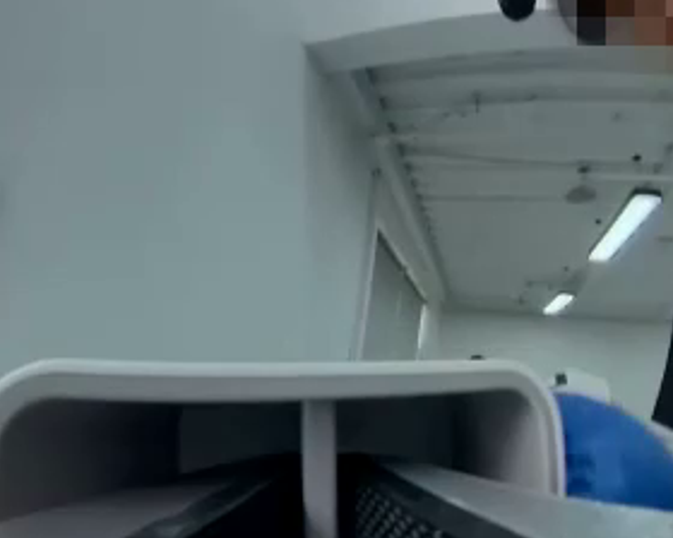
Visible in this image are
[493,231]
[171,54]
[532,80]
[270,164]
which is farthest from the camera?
[493,231]

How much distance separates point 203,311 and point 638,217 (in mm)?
2751

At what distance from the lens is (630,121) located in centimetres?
163.7

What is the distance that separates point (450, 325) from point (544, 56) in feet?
12.656

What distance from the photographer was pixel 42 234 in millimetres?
524

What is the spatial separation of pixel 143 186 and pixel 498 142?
6.625ft

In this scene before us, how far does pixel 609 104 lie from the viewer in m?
1.578

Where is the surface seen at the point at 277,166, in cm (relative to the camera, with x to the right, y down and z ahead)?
(-20.1, -35.4, 121.7)

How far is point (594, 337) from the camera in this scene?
4255mm

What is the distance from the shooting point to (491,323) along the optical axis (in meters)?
4.682

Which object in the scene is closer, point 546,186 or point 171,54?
point 171,54

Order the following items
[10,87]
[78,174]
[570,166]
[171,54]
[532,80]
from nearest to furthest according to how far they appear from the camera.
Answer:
1. [10,87]
2. [78,174]
3. [171,54]
4. [532,80]
5. [570,166]

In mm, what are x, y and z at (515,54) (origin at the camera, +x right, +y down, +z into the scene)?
(838, -990, 1463)

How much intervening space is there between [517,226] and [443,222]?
634mm

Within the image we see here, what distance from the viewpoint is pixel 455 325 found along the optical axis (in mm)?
4805

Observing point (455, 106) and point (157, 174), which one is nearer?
point (157, 174)

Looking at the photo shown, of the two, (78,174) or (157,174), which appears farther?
(157,174)

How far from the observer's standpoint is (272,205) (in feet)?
3.958

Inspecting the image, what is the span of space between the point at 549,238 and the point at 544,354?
213.9 centimetres

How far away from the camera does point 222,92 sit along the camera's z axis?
0.925m

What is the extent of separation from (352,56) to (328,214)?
26.97 inches

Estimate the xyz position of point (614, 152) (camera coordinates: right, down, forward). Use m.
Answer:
(1.696, -0.706, 1.889)

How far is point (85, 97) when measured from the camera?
57.0cm
